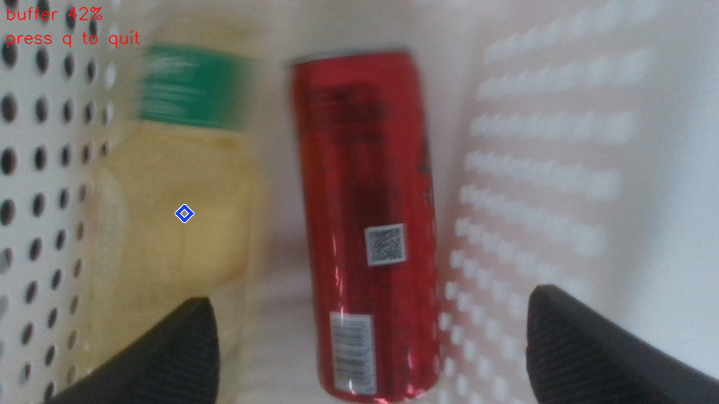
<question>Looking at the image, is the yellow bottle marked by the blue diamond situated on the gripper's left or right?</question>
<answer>Left</answer>
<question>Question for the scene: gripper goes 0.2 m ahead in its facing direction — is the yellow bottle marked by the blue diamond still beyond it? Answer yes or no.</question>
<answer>No</answer>
